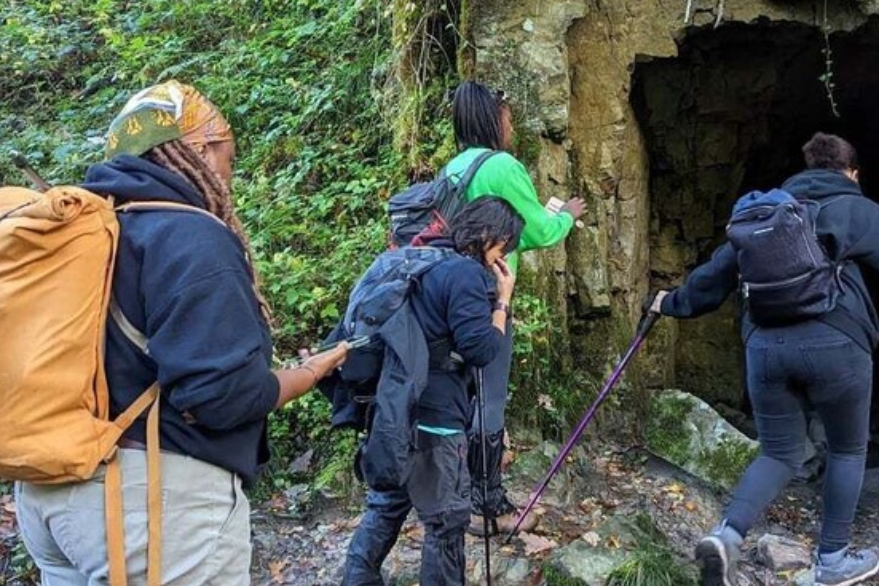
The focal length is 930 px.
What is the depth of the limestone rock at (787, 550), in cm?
518.0
